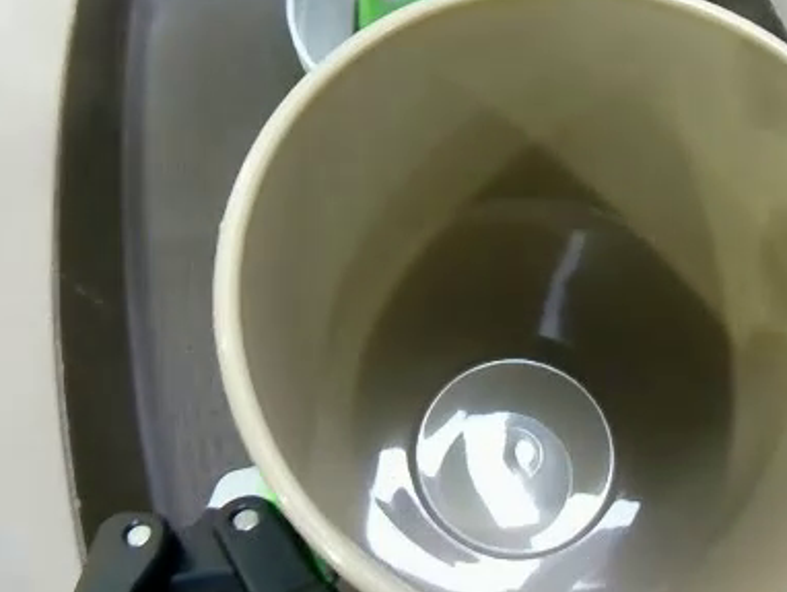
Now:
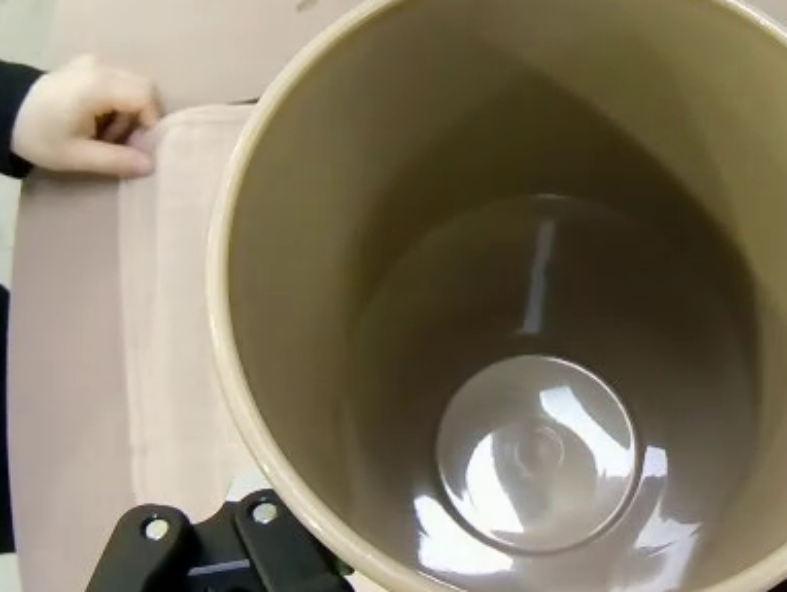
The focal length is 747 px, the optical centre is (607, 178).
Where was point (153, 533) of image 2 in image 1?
on the gripper
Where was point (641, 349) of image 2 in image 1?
moved
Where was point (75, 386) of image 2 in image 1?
out of view
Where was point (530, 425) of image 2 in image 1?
moved
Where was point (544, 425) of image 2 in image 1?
moved
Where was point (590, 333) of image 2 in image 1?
moved
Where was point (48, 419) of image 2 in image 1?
out of view
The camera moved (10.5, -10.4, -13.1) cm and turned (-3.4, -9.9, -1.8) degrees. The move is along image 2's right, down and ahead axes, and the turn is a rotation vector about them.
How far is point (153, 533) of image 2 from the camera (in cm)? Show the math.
Same point in image 1: it moves with the camera, so can't triangulate
Depth by eye ≈ 8.0 cm
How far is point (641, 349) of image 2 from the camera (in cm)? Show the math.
Same point in image 1: it moved, so can't triangulate
Depth by eye ≈ 15.7 cm
